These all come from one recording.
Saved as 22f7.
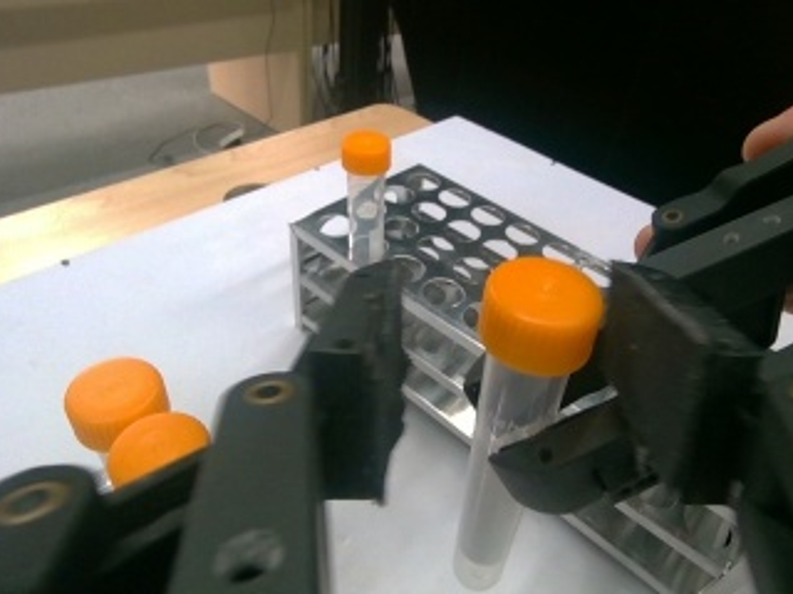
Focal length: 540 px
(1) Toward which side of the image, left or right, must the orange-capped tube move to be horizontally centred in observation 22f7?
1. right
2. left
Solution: 1
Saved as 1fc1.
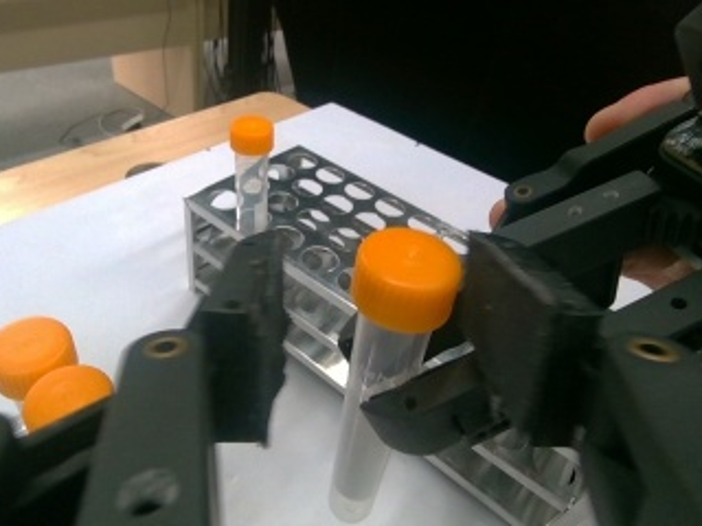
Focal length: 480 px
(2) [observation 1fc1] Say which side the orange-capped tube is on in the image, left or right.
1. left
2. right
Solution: 1
